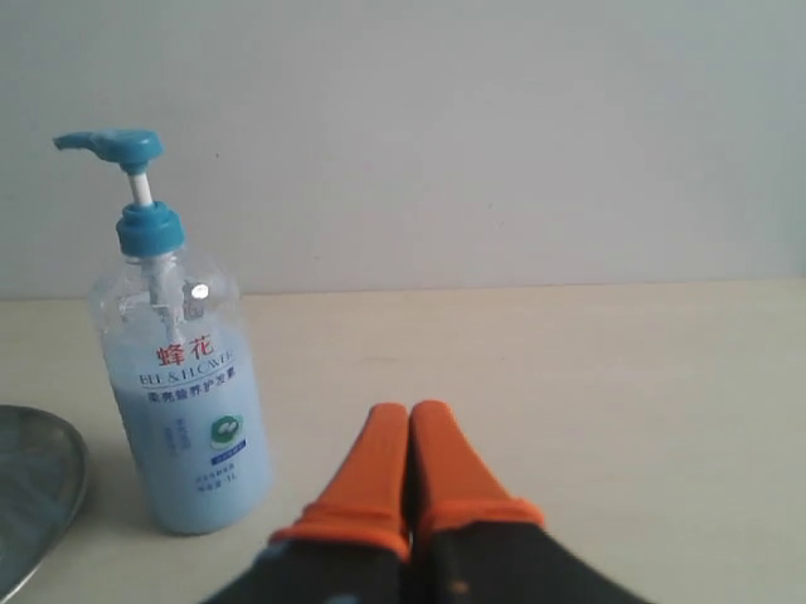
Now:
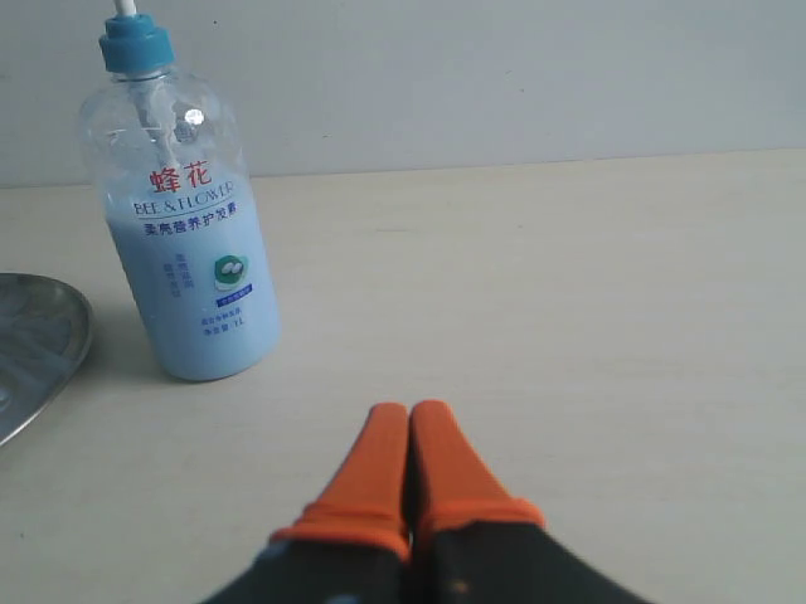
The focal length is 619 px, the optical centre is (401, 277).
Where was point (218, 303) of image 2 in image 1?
[213, 462]
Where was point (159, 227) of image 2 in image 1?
[162, 395]
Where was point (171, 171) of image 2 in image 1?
[177, 347]
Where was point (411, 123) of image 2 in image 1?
[400, 250]
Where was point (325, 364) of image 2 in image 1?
hidden
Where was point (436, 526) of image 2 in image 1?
on the gripper
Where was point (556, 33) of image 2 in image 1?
[534, 174]
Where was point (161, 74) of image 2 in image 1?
[172, 255]
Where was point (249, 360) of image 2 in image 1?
[241, 511]
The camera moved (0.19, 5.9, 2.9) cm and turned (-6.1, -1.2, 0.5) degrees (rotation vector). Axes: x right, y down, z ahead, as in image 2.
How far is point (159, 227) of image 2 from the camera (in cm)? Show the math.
In image 1: (162, 395)
Lens distortion: small
Corrected for the turn = (162, 395) rotated by (6.1, 1.2, -0.5) degrees = (181, 329)
Shift in y = 329 - 227 = 102 px
Pixels from centre = 329 - 277 = 52 px
Depth = (focal length * move down - pixels from centre * move ahead) / shift = (619 * 5.9 - 52 * 2.9) / 102 = (3652.1 - 150.8) / 102 = 3501.3 / 102 = 34.3 cm
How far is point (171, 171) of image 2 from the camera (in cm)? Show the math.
In image 1: (177, 347)
Lens distortion: small
Corrected for the turn = (177, 347) rotated by (6.1, 1.2, -0.5) degrees = (193, 282)
Shift in y = 282 - 171 = 111 px
Pixels from centre = 282 - 277 = 5 px
Depth = (focal length * move down - pixels from centre * move ahead) / shift = (619 * 5.9 - 5 * 2.9) / 111 = (3652.1 - 14.5) / 111 = 3637.6 / 111 = 32.8 cm
